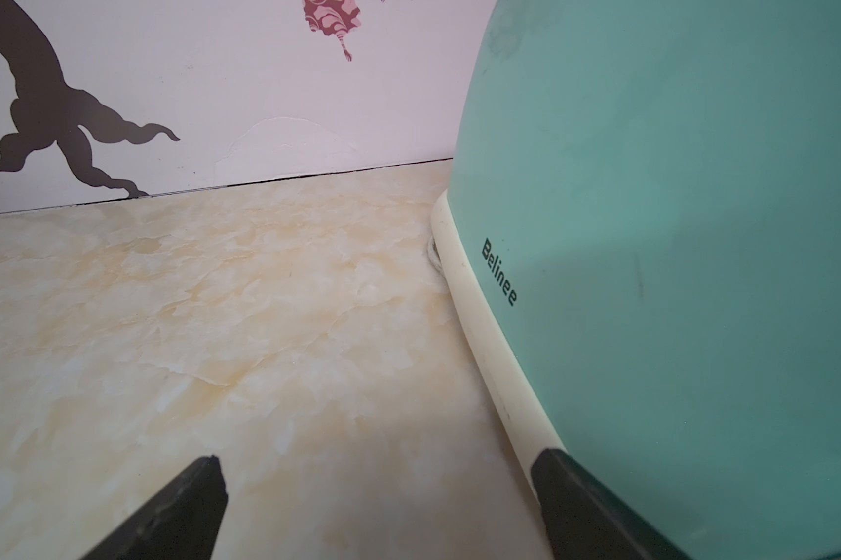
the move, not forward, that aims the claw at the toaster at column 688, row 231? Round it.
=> right: 8 centimeters, then up: 6 centimeters
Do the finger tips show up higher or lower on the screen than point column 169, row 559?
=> higher
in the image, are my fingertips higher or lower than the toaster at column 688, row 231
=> lower
